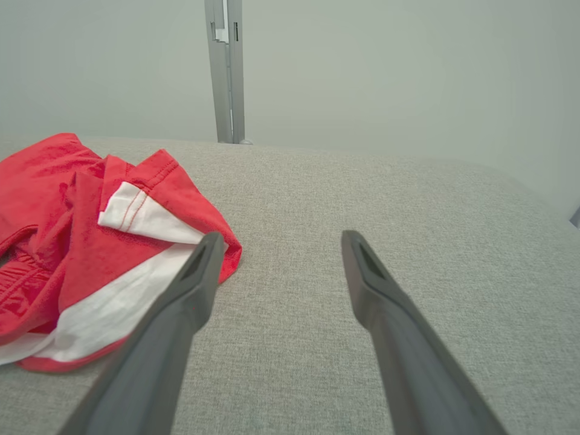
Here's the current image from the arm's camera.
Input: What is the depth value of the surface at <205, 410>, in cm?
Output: roughly 16.4 centimeters
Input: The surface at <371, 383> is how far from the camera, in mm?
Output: roughly 184 millimeters
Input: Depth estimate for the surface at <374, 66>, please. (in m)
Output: roughly 0.632 meters
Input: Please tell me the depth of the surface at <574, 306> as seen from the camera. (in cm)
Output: roughly 25.0 centimeters
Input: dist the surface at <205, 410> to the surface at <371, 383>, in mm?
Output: roughly 100 millimeters
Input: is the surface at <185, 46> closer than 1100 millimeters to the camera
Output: yes
